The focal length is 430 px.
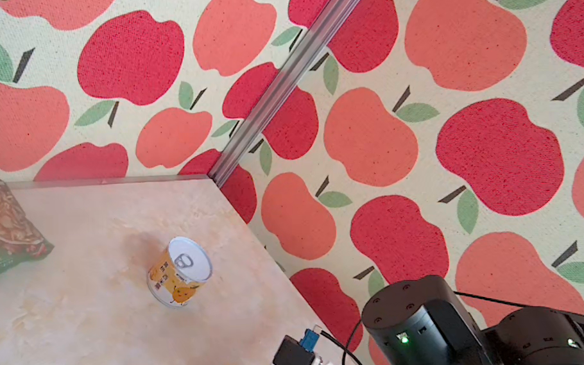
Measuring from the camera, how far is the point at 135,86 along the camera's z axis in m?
0.638

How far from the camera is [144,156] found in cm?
76.0

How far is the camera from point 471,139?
79.7 centimetres

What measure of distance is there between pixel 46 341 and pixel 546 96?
2.511ft

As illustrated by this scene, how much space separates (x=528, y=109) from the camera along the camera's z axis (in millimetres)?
765

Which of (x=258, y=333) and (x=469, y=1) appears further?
(x=469, y=1)

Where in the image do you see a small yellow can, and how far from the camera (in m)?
(181, 272), 0.546 m

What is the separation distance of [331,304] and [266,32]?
506 millimetres

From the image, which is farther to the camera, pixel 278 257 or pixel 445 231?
pixel 278 257

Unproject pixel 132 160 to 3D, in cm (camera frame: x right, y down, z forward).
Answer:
(-29.0, -3.7, 74.6)

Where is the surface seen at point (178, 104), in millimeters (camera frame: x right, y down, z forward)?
(-202, -125, 746)

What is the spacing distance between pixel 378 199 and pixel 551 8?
34.9 centimetres

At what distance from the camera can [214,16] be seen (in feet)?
2.218

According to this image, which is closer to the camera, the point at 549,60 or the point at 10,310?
the point at 10,310

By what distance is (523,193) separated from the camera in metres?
0.766

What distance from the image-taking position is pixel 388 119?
852 millimetres

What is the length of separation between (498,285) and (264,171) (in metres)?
0.472

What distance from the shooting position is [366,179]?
0.868 m
